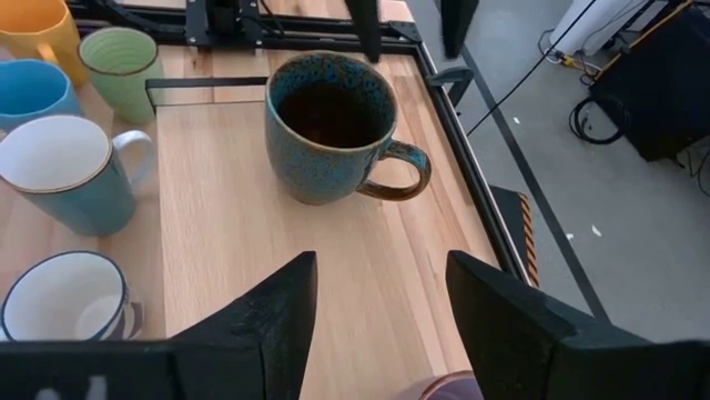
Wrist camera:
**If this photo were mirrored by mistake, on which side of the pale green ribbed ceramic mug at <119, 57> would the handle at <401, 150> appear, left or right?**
Left.

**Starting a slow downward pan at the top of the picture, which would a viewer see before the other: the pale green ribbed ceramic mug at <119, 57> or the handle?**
The pale green ribbed ceramic mug.

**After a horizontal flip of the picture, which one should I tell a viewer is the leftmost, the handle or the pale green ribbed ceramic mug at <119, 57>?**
The handle.

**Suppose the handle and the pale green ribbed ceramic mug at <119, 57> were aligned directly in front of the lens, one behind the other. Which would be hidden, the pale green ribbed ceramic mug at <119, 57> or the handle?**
The pale green ribbed ceramic mug.

